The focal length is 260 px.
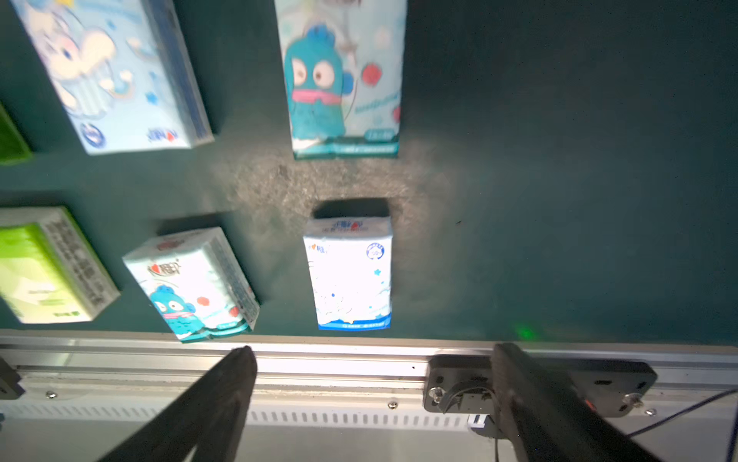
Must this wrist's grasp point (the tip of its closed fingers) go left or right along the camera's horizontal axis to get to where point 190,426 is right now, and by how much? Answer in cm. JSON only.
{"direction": "left", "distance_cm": 4.4}

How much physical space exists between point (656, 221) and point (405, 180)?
0.561 feet

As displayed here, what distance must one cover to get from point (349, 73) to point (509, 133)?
0.10 meters

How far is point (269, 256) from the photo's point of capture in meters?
0.19

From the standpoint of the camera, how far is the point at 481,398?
24.7 cm

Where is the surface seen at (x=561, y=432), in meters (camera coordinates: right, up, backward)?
(0.050, -0.051, -0.067)

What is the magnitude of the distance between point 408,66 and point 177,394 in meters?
0.34

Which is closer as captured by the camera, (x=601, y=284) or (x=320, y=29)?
(x=320, y=29)

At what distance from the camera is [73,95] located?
117 millimetres

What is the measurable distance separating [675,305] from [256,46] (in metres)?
0.34

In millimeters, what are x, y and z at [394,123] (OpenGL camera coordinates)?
(12, 43, -124)

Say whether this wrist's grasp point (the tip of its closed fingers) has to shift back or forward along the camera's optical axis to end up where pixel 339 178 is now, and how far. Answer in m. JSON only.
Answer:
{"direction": "forward", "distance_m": 0.067}

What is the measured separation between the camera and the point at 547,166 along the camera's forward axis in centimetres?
15.6

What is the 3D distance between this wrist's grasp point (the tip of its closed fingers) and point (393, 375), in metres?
0.18

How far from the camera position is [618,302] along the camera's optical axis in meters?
0.20

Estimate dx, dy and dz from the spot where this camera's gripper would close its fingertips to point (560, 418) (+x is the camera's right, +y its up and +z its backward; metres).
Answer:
(0.049, 0.003, 0.028)

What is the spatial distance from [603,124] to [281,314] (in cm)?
24.8

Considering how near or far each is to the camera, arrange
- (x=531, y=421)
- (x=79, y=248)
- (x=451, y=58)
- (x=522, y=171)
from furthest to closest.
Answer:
(x=79, y=248), (x=522, y=171), (x=451, y=58), (x=531, y=421)

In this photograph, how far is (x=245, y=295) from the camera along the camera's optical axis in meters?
0.19

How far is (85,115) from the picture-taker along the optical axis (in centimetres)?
12.1

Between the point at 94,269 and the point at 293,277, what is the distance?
14.4 cm

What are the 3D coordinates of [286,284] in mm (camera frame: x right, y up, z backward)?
(-63, -47, -200)

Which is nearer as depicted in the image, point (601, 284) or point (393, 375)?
point (601, 284)

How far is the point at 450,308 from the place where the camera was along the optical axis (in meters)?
0.21

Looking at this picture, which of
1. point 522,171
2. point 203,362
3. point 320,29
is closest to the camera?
point 320,29

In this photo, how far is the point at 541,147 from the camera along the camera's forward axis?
15.1 cm

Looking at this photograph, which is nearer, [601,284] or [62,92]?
[62,92]
